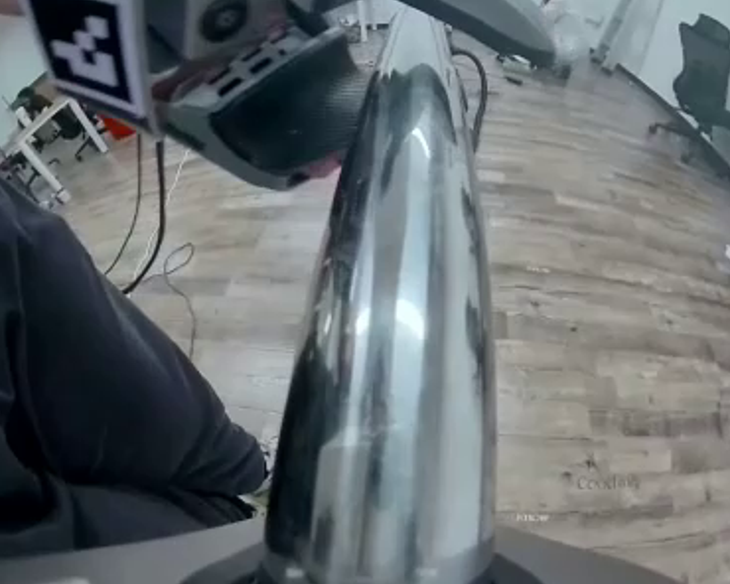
what is distance of the surface at [523, 223] to the camera
(Unit: cm)
=> Maybe 113.1 cm.
quick q: the surface at [571, 405] farther from cam than the surface at [180, 186]?
=> no
How far into the scene is the surface at [275, 409], counting from the camera? (Unit: cm)
=> It's about 79.4 cm away.
